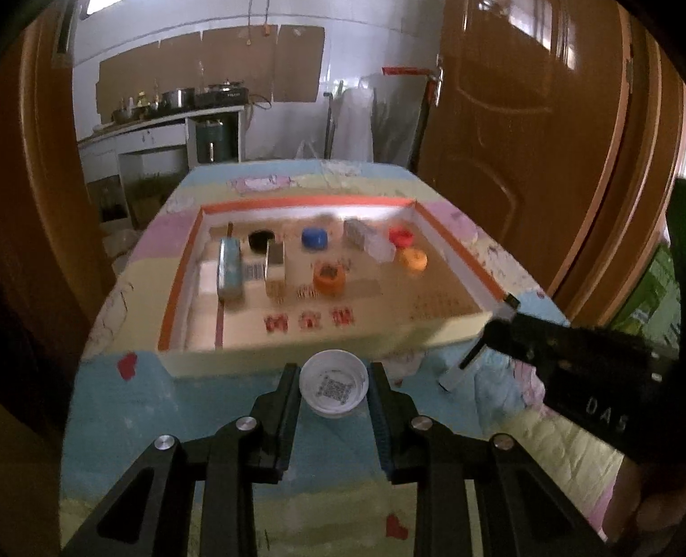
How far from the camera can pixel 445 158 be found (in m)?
0.952

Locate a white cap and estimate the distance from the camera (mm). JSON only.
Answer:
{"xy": [334, 383], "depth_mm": 112}

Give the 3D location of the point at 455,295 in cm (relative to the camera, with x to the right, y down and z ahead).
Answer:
(11.9, 1.7, 27.4)

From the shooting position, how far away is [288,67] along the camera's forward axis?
1.559 metres

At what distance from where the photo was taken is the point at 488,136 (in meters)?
0.694

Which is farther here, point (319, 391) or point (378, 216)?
point (378, 216)

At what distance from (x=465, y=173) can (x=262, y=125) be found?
1548 millimetres

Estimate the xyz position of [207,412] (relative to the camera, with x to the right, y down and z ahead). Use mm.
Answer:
(-89, 87, 150)

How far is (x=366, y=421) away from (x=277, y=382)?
66 mm

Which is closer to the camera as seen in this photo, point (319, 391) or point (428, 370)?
point (319, 391)

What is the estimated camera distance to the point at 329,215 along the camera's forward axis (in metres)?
0.368

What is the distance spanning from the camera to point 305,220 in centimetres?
35.8

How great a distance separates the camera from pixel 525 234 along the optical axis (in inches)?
23.85

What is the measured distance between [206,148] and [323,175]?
4.466 feet

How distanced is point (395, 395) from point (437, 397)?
0.110 meters

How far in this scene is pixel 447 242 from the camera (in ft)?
1.062

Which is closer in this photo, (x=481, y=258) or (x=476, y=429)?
(x=476, y=429)

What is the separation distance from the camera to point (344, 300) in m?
0.248
